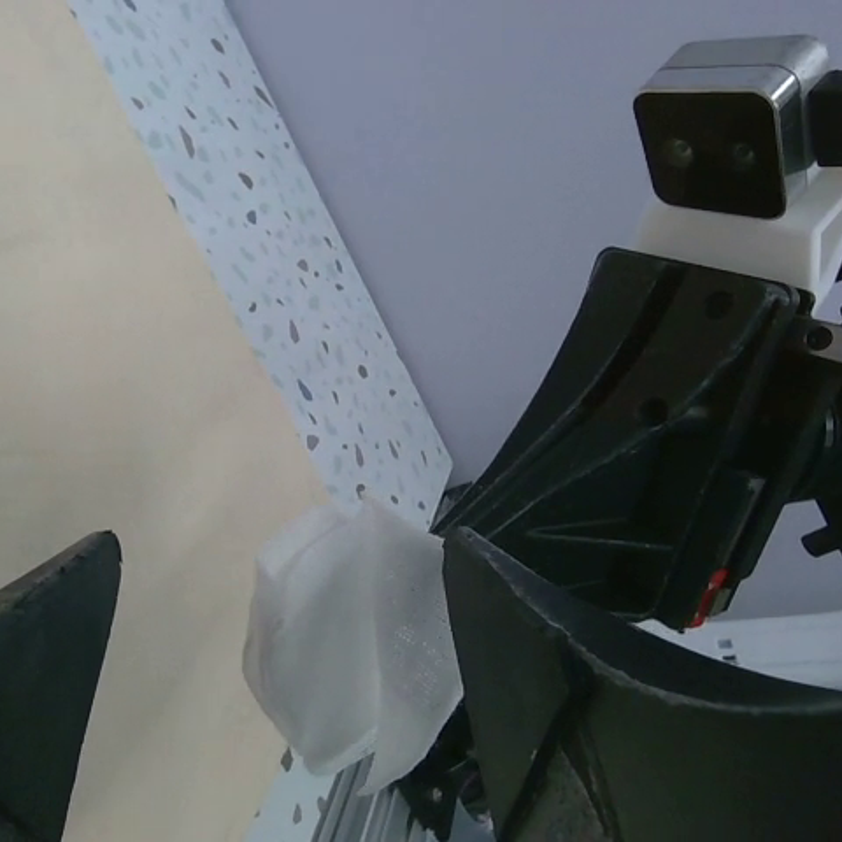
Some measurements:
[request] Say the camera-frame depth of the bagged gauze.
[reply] About 15.3 cm from the camera.
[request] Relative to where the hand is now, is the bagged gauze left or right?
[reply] Looks like right.
